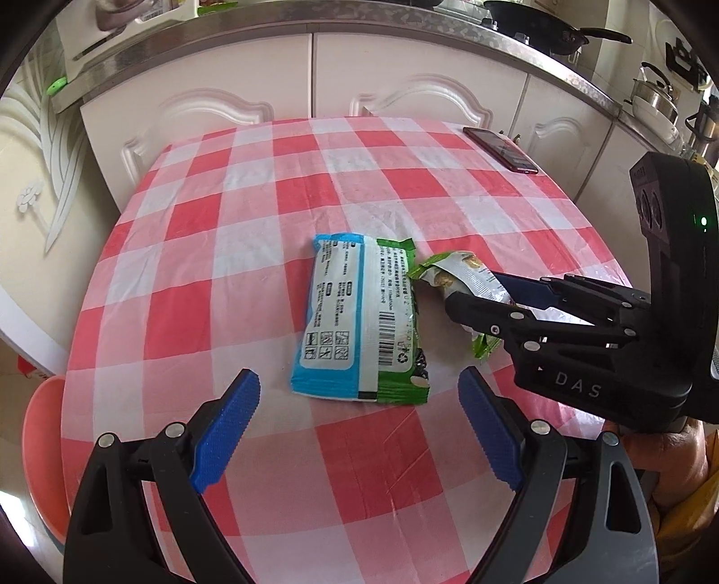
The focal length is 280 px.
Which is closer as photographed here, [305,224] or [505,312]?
[505,312]

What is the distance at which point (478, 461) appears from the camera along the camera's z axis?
4.97 inches

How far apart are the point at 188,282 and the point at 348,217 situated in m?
0.139

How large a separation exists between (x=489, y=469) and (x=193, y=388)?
18.0 cm

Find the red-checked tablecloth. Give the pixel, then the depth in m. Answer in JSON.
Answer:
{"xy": [269, 180], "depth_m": 0.253}

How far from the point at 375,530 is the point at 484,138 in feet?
1.622

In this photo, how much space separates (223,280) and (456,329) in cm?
16.6

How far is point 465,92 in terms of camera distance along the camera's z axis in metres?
0.375

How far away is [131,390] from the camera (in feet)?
0.420

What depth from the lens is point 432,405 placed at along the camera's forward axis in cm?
14.5

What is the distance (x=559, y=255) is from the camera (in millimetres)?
227

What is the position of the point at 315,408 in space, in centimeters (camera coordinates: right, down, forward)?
(-2.5, 6.0, 14.0)

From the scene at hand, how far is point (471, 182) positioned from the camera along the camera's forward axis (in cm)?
28.1

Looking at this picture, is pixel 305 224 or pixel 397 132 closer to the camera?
pixel 305 224

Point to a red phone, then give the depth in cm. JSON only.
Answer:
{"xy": [500, 149], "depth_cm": 34.1}

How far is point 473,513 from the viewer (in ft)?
0.355

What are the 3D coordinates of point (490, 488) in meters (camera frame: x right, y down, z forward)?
(0.073, 0.109, 0.116)

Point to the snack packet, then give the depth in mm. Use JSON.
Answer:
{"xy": [458, 274], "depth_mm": 162}

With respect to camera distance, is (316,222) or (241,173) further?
(241,173)

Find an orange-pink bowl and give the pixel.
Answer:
(40, 454)

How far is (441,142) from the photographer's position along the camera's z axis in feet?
1.115
